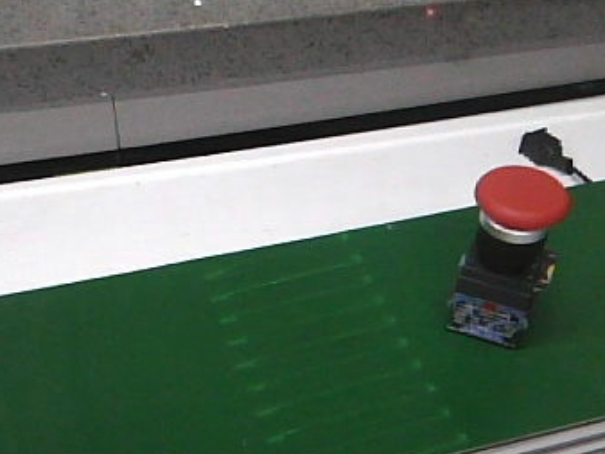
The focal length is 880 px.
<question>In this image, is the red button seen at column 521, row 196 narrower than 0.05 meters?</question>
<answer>Yes</answer>
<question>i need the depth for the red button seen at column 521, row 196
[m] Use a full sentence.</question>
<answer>From the viewpoint of this photo, the red button seen at column 521, row 196 is 0.354 meters away.</answer>
